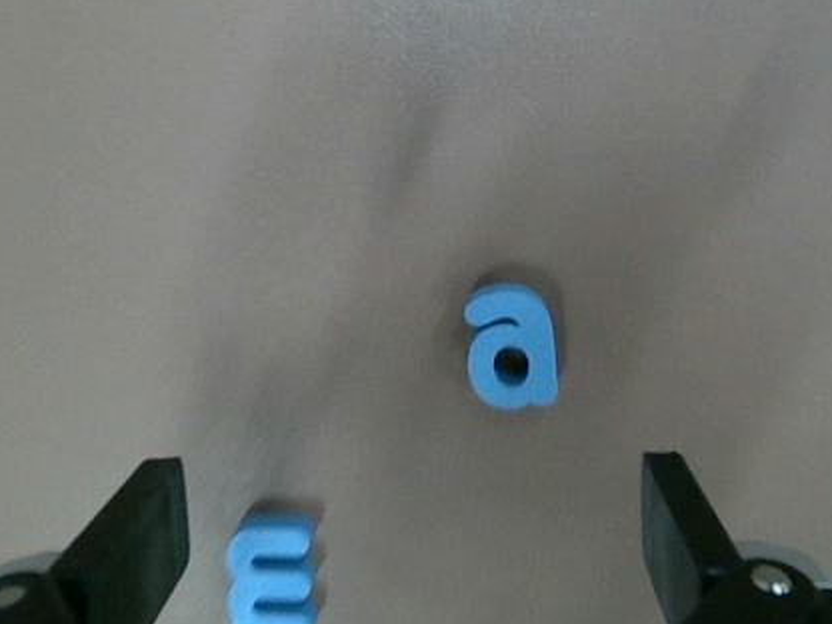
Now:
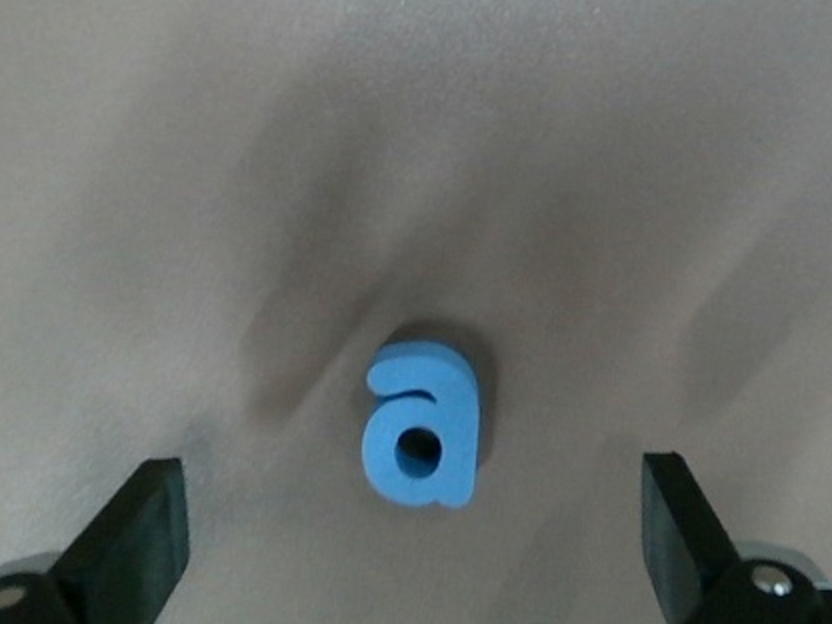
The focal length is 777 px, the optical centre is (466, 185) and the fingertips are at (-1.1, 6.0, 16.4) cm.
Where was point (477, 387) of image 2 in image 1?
[549, 312]
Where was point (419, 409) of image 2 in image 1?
[507, 332]
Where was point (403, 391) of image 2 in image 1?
[493, 320]
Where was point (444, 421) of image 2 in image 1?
[528, 340]
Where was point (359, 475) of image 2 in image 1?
[467, 388]
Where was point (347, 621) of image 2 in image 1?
[472, 508]
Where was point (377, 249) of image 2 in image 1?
[459, 213]
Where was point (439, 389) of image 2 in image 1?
[520, 315]
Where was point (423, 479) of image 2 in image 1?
[517, 386]
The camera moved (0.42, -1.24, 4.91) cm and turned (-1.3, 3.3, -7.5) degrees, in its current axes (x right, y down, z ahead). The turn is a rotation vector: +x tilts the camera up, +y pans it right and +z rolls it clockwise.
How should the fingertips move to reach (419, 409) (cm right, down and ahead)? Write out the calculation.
In image 1: (507, 332)
Lens distortion: small
Without the rotation = (507, 332) rotated by (1.3, -3.3, 7.5) degrees = (444, 315)
Shift in y = 315 - 409 = -94 px
Pixels from centre = 315 - 185 = 130 px
Depth = (focal length × move down - pixels from centre × move ahead) / shift = (777 × (-1.24) - 130 × 4.91) / (-94) = (-963.48 - 638.3) / (-94) = -1601.78 / (-94) = 17.0 cm
Right of the camera = (x - centre x) × depth / focal length = (419 - 466) × 17.0 / 777 = -1.0 cm
Down from the camera = (y - centre y) × depth / focal length = (409 - 185) × 17.0 / 777 = 4.9 cm
Offset = (right, down, depth) - fingertips = (-1.0, 4.9, 17.0) - (-1.1, 6.0, 16.4) = (0.1, -1.1, 0.6) cm
Would closing now pinch that exact spot? maybe
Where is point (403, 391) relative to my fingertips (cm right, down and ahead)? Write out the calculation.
In image 1: (493, 320)
Lens distortion: small
Without the rotation = (493, 320) rotated by (1.3, -3.3, 7.5) degrees = (432, 301)
Shift in y = 301 - 391 = -90 px
Pixels from centre = 301 - 185 = 116 px
Depth = (focal length × move down - pixels from centre × move ahead) / shift = (777 × (-1.24) - 116 × 4.91) / (-90) = (-963.48 - 569.56) / (-90) = -1533.04 / (-90) = 17.0 cm
Right of the camera = (x - centre x) × depth / focal length = (403 - 466) × 17.0 / 777 = -1.4 cm
Down from the camera = (y - centre y) × depth / focal length = (391 - 185) × 17.0 / 777 = 4.5 cm
Offset = (right, down, depth) - fingertips = (-1.4, 4.5, 17.0) - (-1.1, 6.0, 16.4) = (-0.3, -1.5, 0.6) cm
Would closing now pinch that exact spot? maybe
